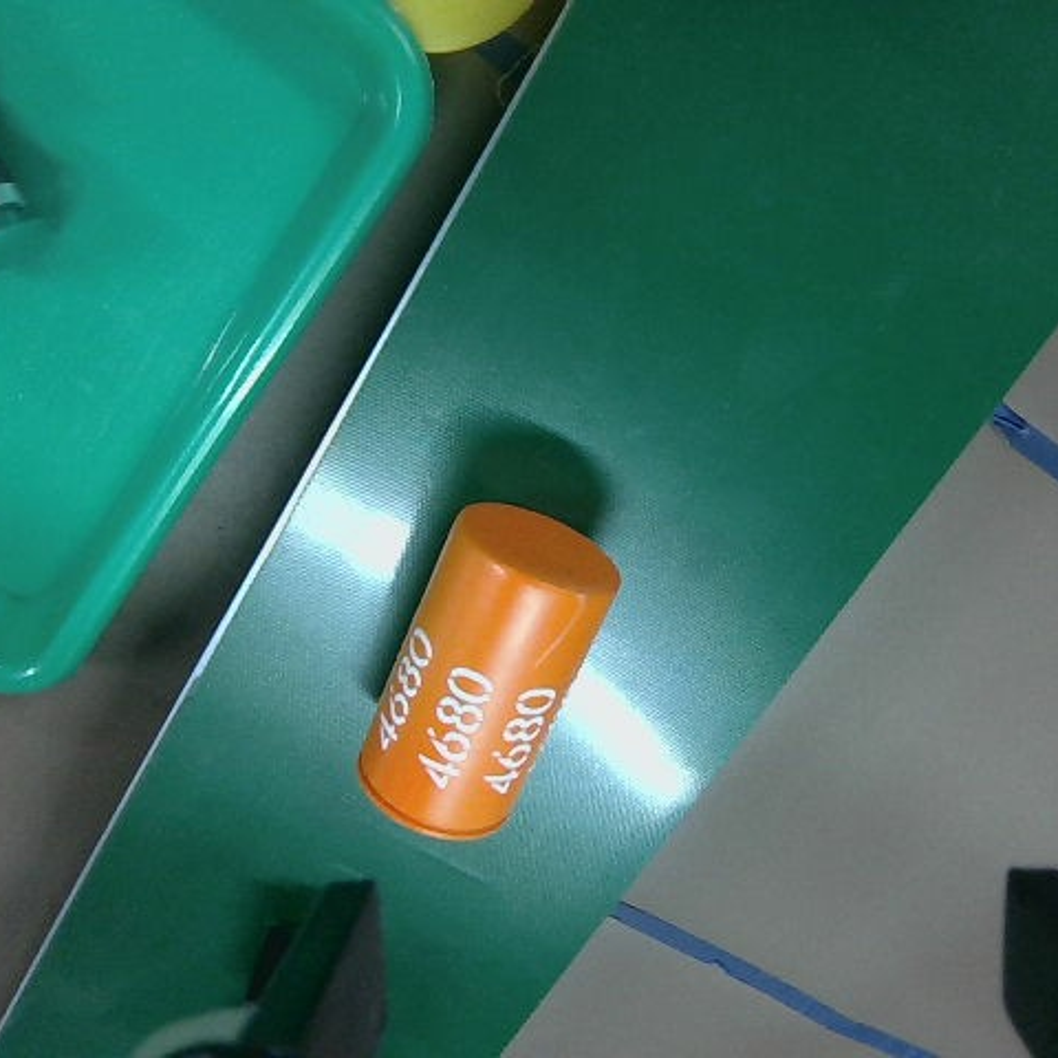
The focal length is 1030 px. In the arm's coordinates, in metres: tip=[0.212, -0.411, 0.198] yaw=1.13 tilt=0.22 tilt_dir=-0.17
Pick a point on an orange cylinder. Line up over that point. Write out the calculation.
Orange cylinder: pixel (521, 594)
Spot straight below the gripper: (623, 580)
Gap right in the image ~ -0.026 m
Gap up in the image ~ 0.016 m
Image right, in the arm's axes = (cos(yaw), sin(yaw)) = (cos(1.13), sin(1.13)) = (0.427, 0.904)
Image up, in the arm's axes = (-sin(yaw), cos(yaw)) = (-0.904, 0.427)
Move = gap right * image right + gap up * image up = -0.026 * (0.427, 0.904) + 0.016 * (-0.904, 0.427) = (-0.026, -0.017) m
Target = tip + move = (0.212, -0.411) + (-0.026, -0.017) = (0.186, -0.428) m
Length of the move = sqrt((-0.026)**2 + (-0.017)**2) = 0.031 m
Lined up to begin with (within 0.02 m)? 0.031 >= 0.02, so no
